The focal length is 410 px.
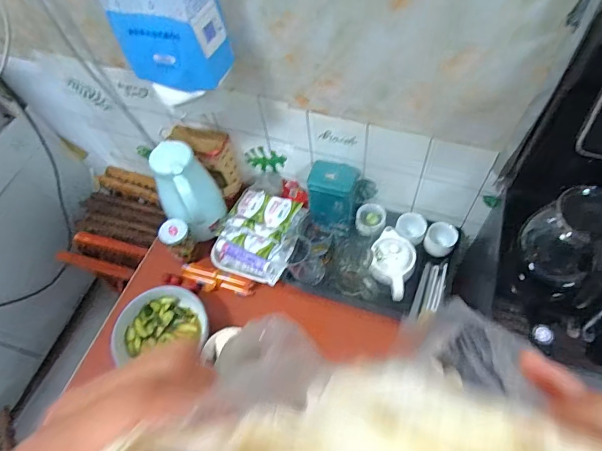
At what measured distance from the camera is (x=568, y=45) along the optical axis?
0.47 metres

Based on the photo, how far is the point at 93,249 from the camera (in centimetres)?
119.0

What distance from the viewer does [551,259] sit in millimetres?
586

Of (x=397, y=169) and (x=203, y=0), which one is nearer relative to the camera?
(x=203, y=0)

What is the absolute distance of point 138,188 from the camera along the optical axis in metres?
1.23

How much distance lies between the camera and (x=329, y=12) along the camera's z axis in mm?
591

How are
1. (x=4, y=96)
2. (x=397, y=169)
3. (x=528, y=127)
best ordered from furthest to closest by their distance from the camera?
(x=4, y=96) > (x=397, y=169) > (x=528, y=127)

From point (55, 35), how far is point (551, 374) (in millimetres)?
1031

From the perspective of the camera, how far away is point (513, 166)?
2.165 feet

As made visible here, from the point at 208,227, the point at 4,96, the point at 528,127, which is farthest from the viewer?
the point at 4,96

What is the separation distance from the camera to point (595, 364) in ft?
2.16

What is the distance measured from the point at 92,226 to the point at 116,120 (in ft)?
1.06

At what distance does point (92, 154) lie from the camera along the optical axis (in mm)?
1222

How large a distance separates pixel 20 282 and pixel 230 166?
662 mm

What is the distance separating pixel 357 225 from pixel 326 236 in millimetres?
76

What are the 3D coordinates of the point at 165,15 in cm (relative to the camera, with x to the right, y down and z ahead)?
(-19.6, -30.7, 60.7)

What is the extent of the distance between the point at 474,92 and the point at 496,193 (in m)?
0.24

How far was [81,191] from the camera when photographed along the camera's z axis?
1.21m

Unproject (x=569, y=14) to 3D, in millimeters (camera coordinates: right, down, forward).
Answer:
(313, -246, 453)

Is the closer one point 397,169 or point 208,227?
point 397,169

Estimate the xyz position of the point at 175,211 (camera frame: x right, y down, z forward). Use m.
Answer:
(-0.264, -0.030, 0.879)

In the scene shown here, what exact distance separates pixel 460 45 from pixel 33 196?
1.09 metres

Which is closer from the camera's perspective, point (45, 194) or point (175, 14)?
point (175, 14)
